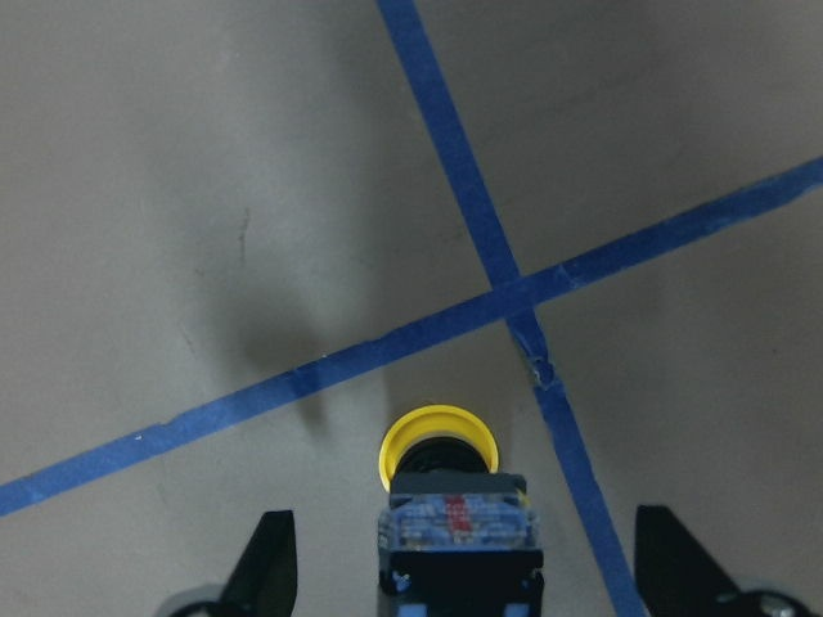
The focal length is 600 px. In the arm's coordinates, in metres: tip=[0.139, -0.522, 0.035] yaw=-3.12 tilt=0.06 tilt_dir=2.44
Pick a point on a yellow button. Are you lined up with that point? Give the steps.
Yellow button: pixel (440, 420)
Spot straight below the gripper: (461, 524)
Offset right in the image ≈ -0.003 m
Offset up in the image ≈ 0.016 m
Image right, in the arm's axes = (cos(yaw), sin(yaw)) = (cos(-3.12), sin(-3.12)) = (-1.000, -0.022)
Image up, in the arm's axes = (-sin(yaw), cos(yaw)) = (0.022, -1.000)
Move = offset right · image right + offset up · image up = -0.003 · (-1.000, -0.022) + 0.016 · (0.022, -1.000) = (0.003, -0.016) m
New position = tip + move = (0.139, -0.522) + (0.003, -0.016) = (0.142, -0.538) m
Distance to move = √(0.003² + (-0.016)²) = 0.016 m
Lined up (within 0.02 m)? 0.016 < 0.02, so yes
